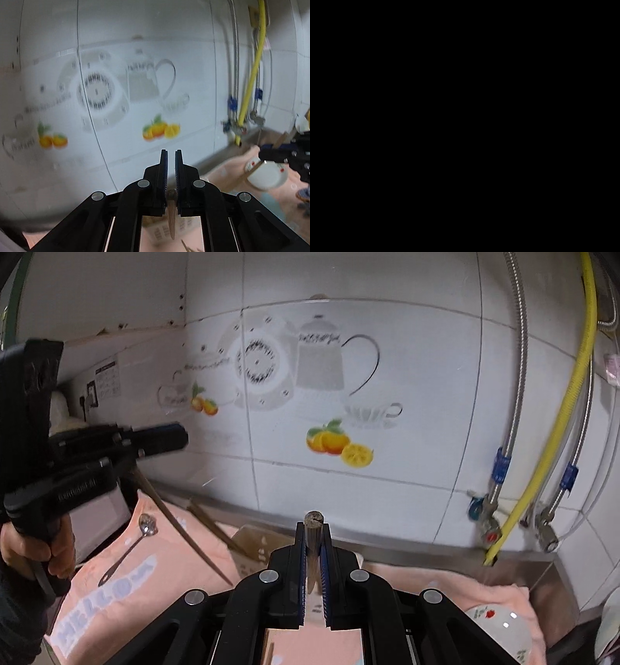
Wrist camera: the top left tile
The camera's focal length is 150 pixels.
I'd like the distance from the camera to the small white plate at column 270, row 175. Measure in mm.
422 mm
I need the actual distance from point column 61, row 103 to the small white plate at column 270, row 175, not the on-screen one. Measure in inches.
27 in
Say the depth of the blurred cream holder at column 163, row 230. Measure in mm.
277 mm
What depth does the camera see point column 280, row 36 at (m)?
0.34 m
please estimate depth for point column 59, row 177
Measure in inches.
11 in
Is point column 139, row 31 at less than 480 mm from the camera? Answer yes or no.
Yes
